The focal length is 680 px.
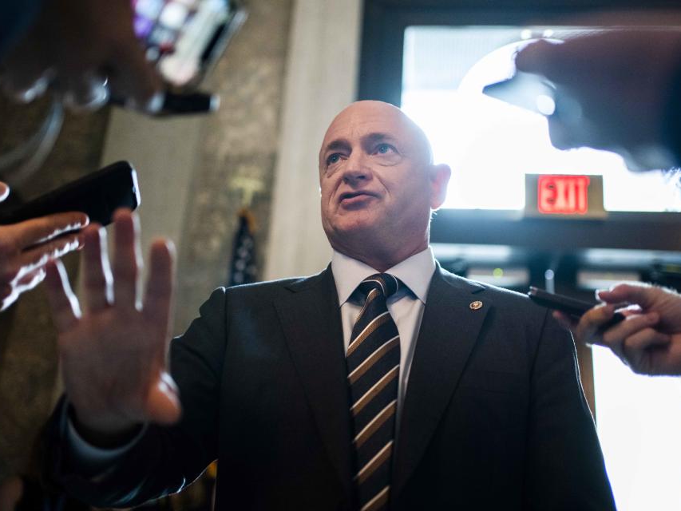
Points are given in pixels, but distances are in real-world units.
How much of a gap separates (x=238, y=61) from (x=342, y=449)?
280 centimetres

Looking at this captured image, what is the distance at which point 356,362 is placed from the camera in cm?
147

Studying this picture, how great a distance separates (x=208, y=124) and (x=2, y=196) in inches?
89.3

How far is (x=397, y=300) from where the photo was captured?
5.50 ft

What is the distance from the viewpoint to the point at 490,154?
3.45 metres

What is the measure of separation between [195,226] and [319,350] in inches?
81.2

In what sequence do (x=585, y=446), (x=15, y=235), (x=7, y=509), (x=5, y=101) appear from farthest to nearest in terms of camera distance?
(x=5, y=101) → (x=7, y=509) → (x=585, y=446) → (x=15, y=235)

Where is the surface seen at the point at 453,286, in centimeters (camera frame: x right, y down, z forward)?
(28, 8, 170)

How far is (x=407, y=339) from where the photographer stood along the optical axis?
61.8 inches

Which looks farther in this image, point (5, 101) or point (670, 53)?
point (5, 101)

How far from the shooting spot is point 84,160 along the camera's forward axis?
3.37 meters

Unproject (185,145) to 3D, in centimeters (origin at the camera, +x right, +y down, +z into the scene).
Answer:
(-80, -57, 353)

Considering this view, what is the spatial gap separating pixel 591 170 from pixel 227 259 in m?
1.85

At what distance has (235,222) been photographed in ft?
11.0

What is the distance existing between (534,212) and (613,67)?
7.78 ft

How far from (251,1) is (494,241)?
1.89 metres

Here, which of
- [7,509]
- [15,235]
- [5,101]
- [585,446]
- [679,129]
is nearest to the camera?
[679,129]

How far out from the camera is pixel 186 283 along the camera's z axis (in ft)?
10.8

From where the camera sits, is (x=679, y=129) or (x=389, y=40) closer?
(x=679, y=129)

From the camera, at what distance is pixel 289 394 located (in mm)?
1445

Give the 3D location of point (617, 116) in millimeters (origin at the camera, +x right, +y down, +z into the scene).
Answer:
(424, -212, 1033)

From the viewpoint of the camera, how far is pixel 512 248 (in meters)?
3.28

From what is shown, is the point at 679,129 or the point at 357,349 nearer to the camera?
the point at 679,129
